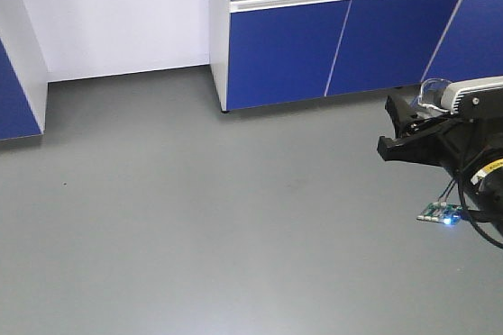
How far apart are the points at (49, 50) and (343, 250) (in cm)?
134.0
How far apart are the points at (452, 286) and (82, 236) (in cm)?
116.6
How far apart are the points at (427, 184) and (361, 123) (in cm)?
34.6
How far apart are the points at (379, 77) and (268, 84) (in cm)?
46.7
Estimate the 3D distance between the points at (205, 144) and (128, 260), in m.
0.539
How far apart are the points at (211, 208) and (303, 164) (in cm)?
39.0
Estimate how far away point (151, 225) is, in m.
1.450
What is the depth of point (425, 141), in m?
0.470
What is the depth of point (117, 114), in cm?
179.5
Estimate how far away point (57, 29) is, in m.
1.679
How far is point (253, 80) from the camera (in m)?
1.583
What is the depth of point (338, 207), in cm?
150.5
